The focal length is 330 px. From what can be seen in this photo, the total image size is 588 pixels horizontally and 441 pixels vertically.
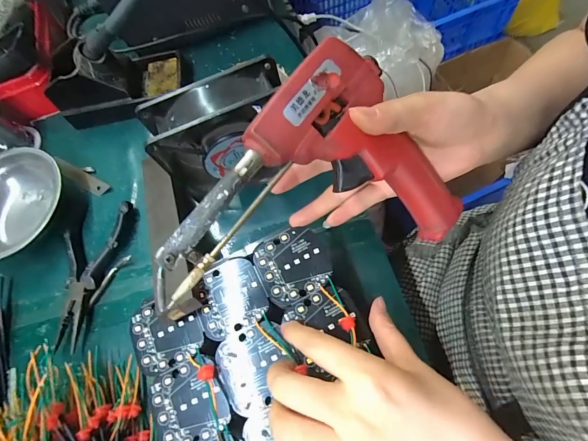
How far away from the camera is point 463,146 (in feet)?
0.76

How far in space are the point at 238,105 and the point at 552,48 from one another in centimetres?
28.3

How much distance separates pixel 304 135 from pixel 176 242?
9.4cm

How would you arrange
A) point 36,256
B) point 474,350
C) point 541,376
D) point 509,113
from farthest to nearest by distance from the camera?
point 36,256, point 474,350, point 509,113, point 541,376

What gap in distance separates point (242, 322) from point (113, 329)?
160mm

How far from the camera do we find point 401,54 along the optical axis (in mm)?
546

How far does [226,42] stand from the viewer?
16.92 inches

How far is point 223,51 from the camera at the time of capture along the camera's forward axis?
42.9cm

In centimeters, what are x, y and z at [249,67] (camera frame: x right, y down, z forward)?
(-3.5, -12.1, 26.2)

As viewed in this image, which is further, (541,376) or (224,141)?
(224,141)

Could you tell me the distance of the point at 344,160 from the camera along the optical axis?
0.682 feet

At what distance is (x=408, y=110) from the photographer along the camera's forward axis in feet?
0.65

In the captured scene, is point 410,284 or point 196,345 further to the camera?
point 410,284

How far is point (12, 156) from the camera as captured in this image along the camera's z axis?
0.36 metres

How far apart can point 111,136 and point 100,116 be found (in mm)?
27

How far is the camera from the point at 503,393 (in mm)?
279

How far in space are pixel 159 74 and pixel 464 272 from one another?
0.42 metres

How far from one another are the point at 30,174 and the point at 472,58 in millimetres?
1051

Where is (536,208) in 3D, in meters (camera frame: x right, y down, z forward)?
(0.149, -0.007, 0.203)

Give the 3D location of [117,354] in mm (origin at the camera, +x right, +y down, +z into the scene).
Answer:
(-164, 125, 307)

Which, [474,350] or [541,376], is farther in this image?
[474,350]

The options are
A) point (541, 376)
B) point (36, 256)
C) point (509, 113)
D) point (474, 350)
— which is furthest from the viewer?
point (36, 256)

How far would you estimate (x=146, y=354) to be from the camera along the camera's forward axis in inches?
9.71
